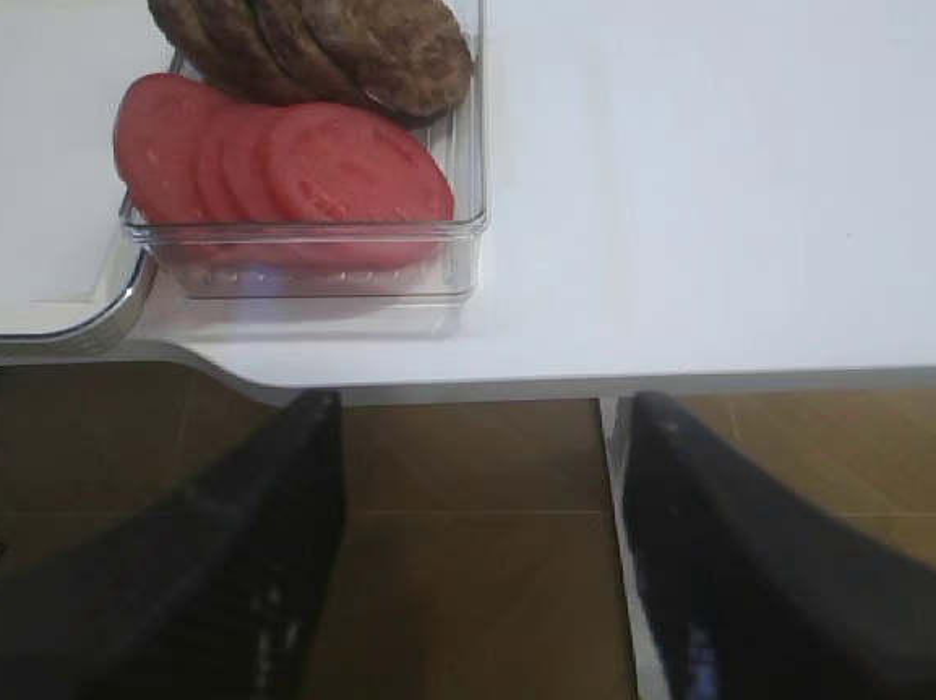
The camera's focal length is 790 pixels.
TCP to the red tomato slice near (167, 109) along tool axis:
212 mm
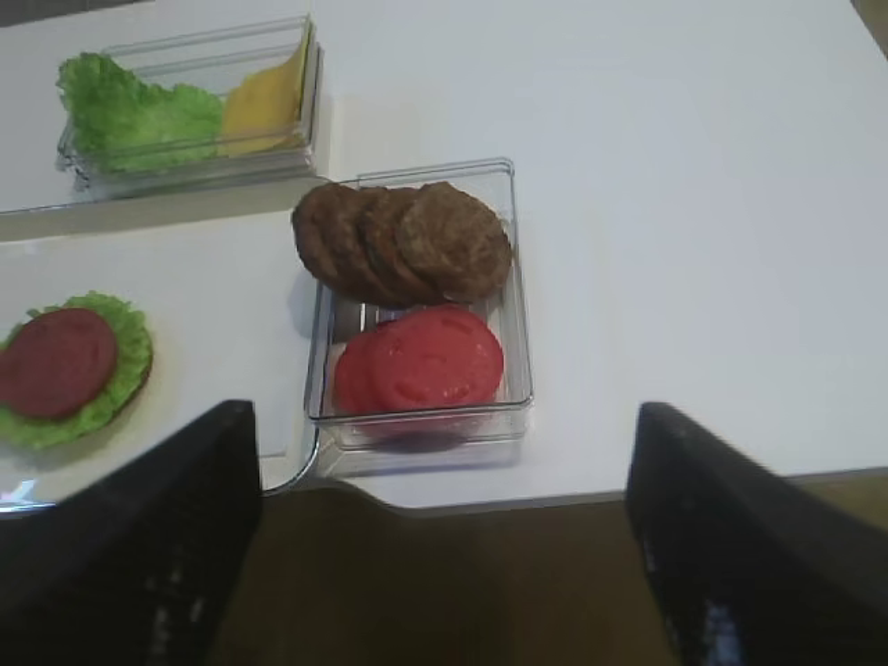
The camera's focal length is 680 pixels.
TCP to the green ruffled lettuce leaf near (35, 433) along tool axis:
276 mm
